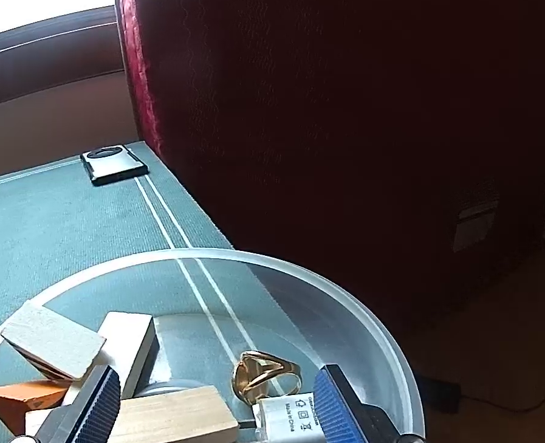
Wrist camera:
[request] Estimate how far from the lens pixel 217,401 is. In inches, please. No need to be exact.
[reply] Roughly 6 inches.
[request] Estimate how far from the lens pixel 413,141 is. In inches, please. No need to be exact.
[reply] Roughly 31 inches.
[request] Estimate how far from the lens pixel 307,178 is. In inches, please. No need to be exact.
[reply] Roughly 27 inches.
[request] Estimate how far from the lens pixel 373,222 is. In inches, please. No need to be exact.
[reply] Roughly 32 inches.
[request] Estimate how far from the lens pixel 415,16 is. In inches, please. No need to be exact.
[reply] Roughly 27 inches.
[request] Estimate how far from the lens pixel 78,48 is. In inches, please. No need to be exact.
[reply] Roughly 25 inches.
